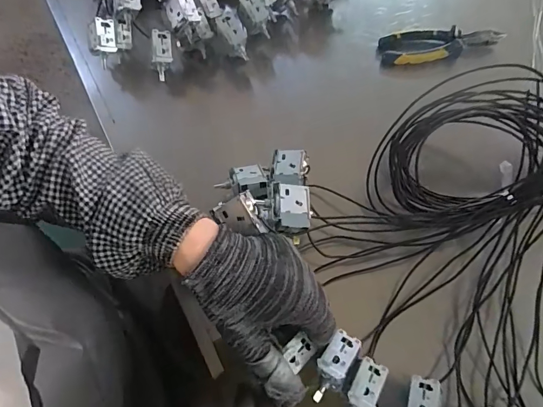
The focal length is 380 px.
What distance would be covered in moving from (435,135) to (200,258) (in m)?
0.375

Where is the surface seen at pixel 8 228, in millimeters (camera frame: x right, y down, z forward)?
(-171, 16, 247)

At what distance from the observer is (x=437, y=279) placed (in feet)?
1.258

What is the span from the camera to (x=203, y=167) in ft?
1.849

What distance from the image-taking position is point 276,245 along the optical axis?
32.0cm

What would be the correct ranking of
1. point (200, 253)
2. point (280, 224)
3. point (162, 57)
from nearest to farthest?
1. point (200, 253)
2. point (280, 224)
3. point (162, 57)

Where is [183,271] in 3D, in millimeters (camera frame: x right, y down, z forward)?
(-66, 51, 285)

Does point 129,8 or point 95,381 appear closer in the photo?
point 95,381

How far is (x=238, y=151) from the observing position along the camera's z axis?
1.826 feet

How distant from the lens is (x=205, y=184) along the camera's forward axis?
0.570 metres

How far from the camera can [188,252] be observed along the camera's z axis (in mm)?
284

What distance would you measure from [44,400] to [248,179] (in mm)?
270

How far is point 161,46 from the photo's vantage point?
46.5 centimetres

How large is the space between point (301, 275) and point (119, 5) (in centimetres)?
38.4

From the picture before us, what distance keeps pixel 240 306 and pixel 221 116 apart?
332mm

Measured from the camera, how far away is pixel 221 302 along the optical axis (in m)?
0.281

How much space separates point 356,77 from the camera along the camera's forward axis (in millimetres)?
507

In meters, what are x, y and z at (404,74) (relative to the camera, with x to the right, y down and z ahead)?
(0.174, -0.169, 0.496)

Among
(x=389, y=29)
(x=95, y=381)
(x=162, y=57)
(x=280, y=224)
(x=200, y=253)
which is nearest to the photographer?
(x=95, y=381)

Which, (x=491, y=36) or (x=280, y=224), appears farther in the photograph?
(x=491, y=36)

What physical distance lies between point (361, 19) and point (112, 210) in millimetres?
430

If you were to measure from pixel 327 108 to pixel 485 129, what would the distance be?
203 millimetres

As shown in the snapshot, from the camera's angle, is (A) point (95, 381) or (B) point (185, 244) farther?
(B) point (185, 244)
